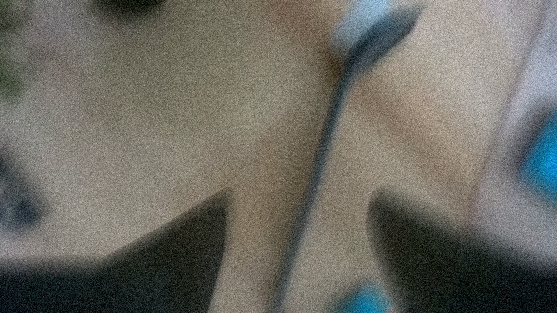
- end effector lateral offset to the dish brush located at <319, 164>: right 0.017 meters
